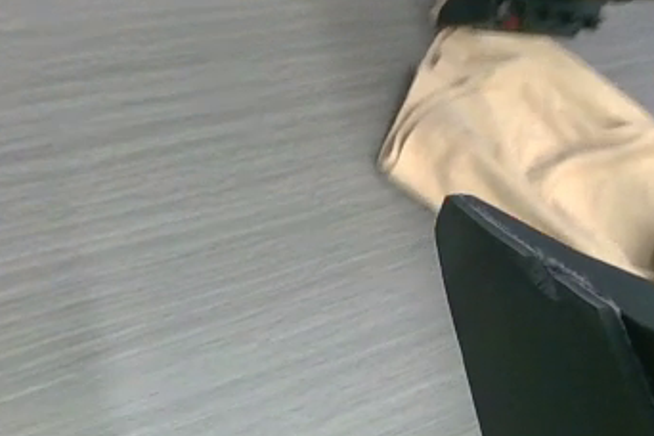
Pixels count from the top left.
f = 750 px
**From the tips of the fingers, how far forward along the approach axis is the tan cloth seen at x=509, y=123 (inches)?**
10.2 in

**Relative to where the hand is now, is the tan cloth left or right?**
right

